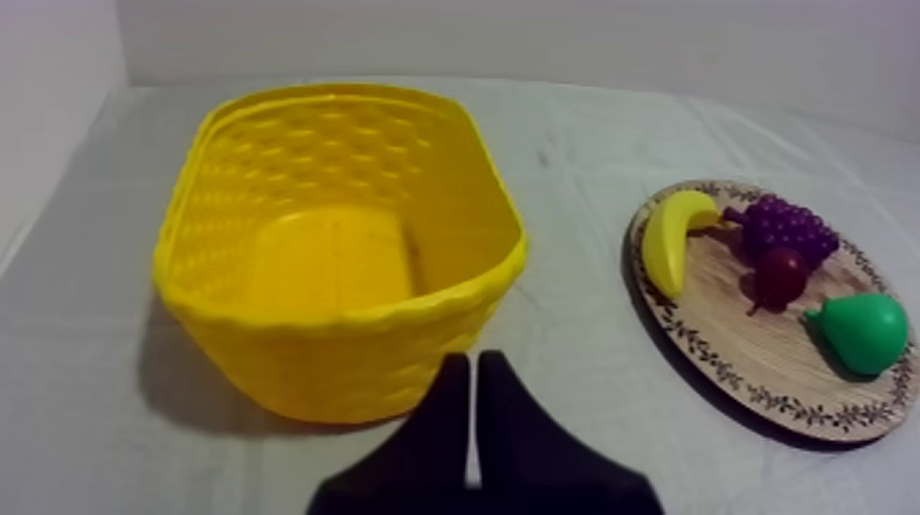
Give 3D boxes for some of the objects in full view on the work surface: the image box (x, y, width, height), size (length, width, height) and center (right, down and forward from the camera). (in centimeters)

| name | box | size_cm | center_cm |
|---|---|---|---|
| yellow plastic basket | [153, 85, 373, 338] | [23.7, 19.5, 11.5] | [-7.7, -1.1, 33.5] |

